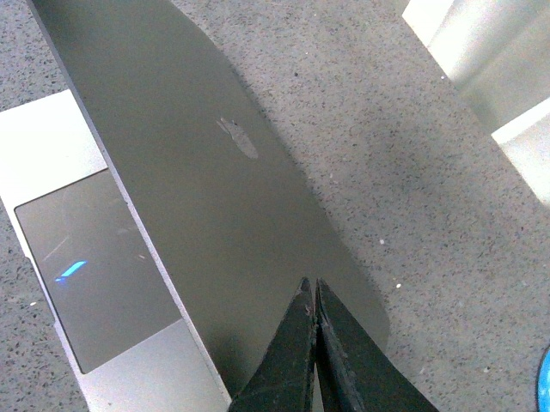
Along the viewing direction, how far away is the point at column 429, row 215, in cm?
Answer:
32cm
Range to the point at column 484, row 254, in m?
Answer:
0.32m
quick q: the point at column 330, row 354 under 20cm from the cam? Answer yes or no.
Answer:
Yes
